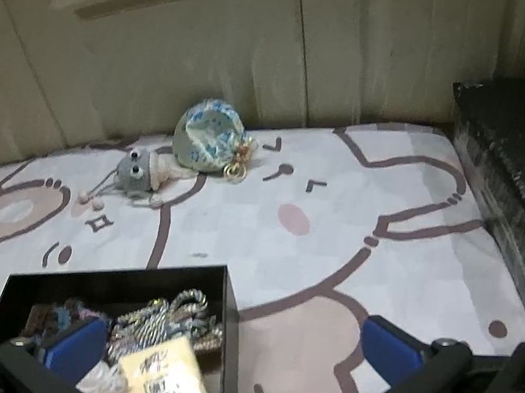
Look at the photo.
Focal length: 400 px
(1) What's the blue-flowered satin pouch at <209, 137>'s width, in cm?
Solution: A gripper closing on the blue-flowered satin pouch at <209, 137> needs an opening of about 9.1 centimeters.
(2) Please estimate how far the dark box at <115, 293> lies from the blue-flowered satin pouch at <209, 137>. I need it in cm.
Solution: The blue-flowered satin pouch at <209, 137> lies at a distance from the dark box at <115, 293> of about 22.9 centimeters.
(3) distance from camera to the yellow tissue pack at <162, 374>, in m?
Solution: The yellow tissue pack at <162, 374> is at a depth of 0.242 meters.
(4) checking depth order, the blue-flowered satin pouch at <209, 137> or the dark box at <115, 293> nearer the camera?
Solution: Between the blue-flowered satin pouch at <209, 137> and the dark box at <115, 293>, the one that comes first in depth is the dark box.
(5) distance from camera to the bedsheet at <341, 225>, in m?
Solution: The bedsheet at <341, 225> sits 0.381 meters from the camera.
